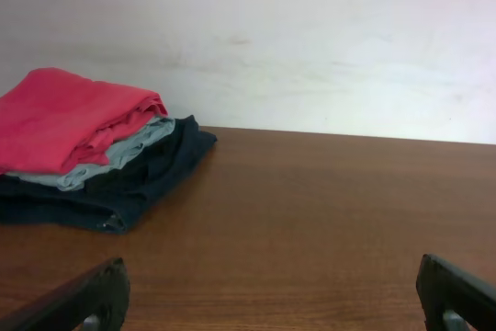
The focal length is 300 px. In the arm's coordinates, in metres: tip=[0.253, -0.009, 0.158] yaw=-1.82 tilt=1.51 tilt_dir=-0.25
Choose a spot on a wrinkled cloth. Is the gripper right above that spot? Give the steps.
Wrinkled cloth: at (18, 201)
Going straight down, the gripper lands: below the picture
Offset right in the picture ≈ -0.289 m
Offset up in the picture ≈ 0.210 m
Picture right, in the arm's axes = (cos(yaw), sin(yaw)) = (cos(-1.82), sin(-1.82)) = (-0.247, -0.969)
Picture up, in the arm's axes = (-sin(yaw), cos(yaw)) = (0.969, -0.247)
Move = offset right × picture right + offset up × picture up = -0.289 × (-0.247, -0.969) + 0.210 × (0.969, -0.247) = (0.275, 0.228) m
New position = tip + move = (0.253, -0.009) + (0.275, 0.228) = (0.528, 0.219) m
Length of the move = √(0.275² + 0.228²) = 0.357 m
Lined up (within 0.02 m)? 0.357 ≥ 0.02, so no
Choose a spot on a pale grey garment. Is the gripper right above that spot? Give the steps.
Pale grey garment: at (129, 147)
Going straight down, the gripper lands: below the picture
Offset right in the picture ≈ -0.192 m
Offset up in the picture ≈ 0.297 m
Picture right, in the arm's axes = (cos(yaw), sin(yaw)) = (cos(-1.82), sin(-1.82)) = (-0.247, -0.969)
Picture up, in the arm's axes = (-sin(yaw), cos(yaw)) = (0.969, -0.247)
Move = offset right × picture right + offset up × picture up = -0.192 × (-0.247, -0.969) + 0.297 × (0.969, -0.247) = (0.335, 0.113) m
New position = tip + move = (0.253, -0.009) + (0.335, 0.113) = (0.588, 0.104) m
Length of the move = √(0.335² + 0.113²) = 0.354 m
Lined up (within 0.02 m)? 0.354 ≥ 0.02, so no
